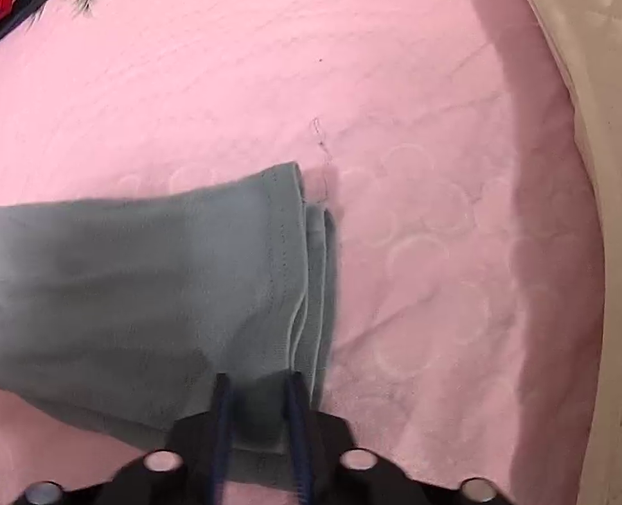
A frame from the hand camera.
How far back from the lens is the spot at pixel column 150, row 45?

23.1cm

Give the depth of the spot at pixel column 560, row 306 relative to the camera.

13.8cm

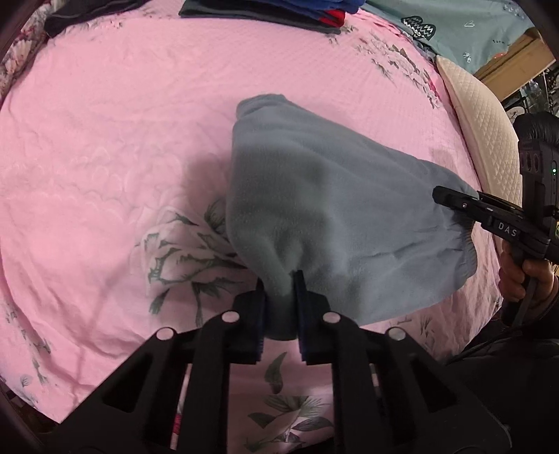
How far back from the lens is the spot at pixel column 382, row 231?

15.6cm

Give the depth of the spot at pixel column 386, row 185 relative to the camera.

16.4cm

